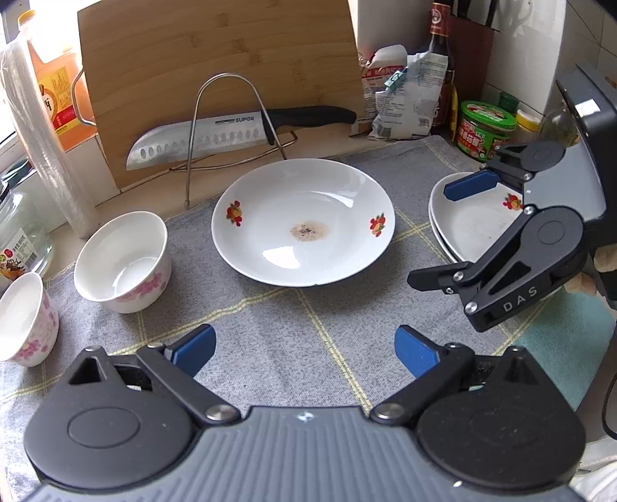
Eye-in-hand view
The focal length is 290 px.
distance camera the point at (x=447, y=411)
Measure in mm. 53 millimeters
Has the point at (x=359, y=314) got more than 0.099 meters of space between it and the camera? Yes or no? yes
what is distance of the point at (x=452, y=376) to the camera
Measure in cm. 7.2 centimeters
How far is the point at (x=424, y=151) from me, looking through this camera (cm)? 39.5 centimeters
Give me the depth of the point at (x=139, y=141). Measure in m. 0.268 meters
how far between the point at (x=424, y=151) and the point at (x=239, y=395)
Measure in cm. 40.6 centimeters
